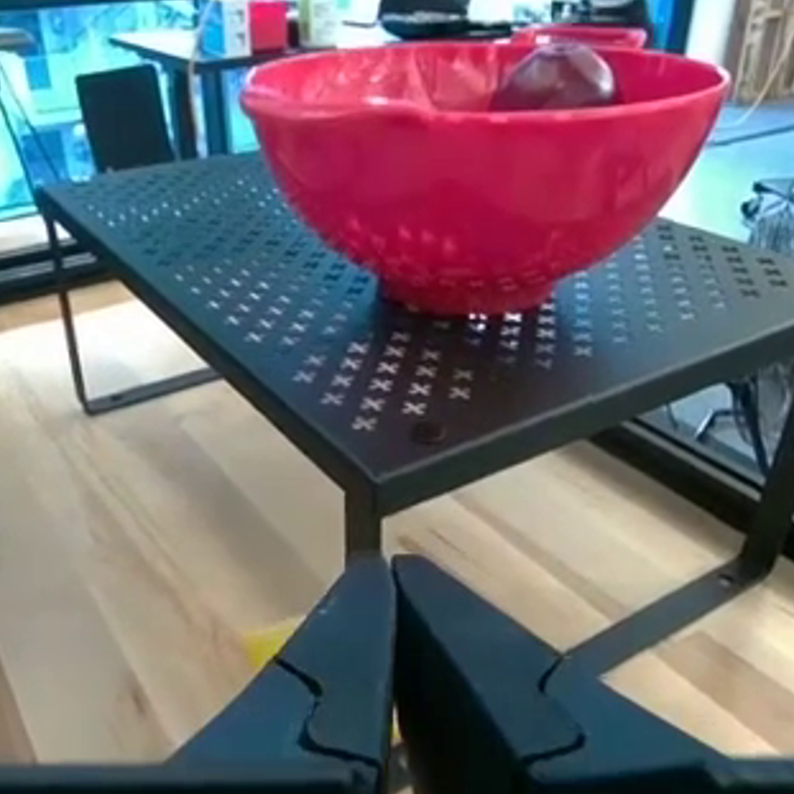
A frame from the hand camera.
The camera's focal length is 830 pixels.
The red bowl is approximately 12 centimeters in width.
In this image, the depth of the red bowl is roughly 21 centimeters.
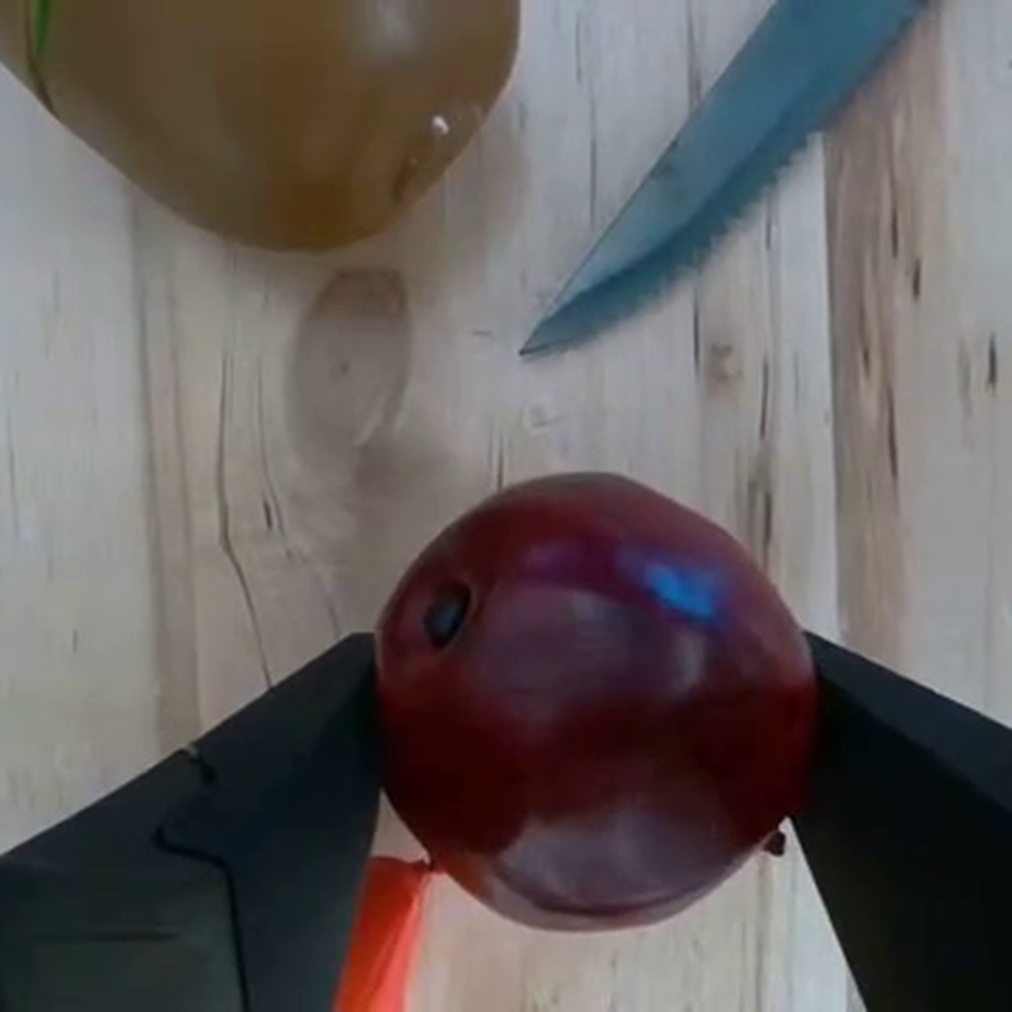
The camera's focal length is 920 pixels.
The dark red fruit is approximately 4 centimeters in width.
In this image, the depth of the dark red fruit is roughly 9 centimeters.
